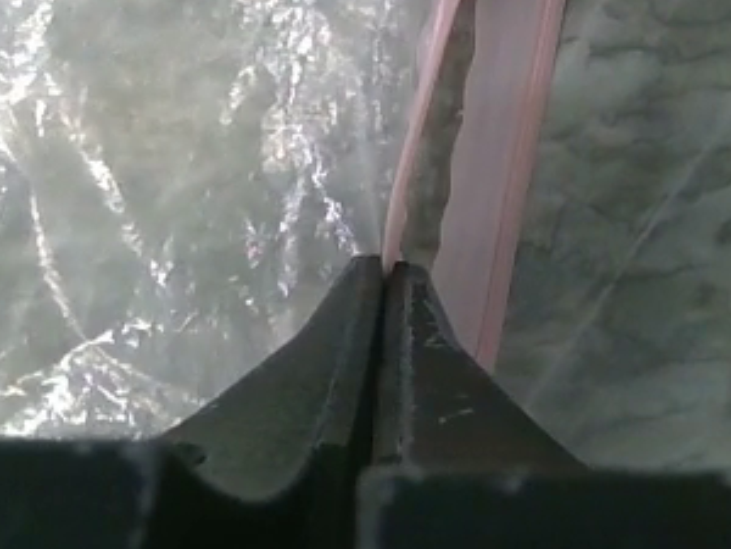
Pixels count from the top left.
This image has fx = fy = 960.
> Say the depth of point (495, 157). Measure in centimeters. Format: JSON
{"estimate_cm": 15.3}
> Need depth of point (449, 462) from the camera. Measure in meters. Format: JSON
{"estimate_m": 0.077}
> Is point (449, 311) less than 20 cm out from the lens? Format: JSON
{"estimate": true}
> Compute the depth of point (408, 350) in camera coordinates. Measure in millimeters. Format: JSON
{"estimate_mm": 106}
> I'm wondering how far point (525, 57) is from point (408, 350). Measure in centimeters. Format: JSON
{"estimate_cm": 6.1}
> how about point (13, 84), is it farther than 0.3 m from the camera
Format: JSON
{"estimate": false}
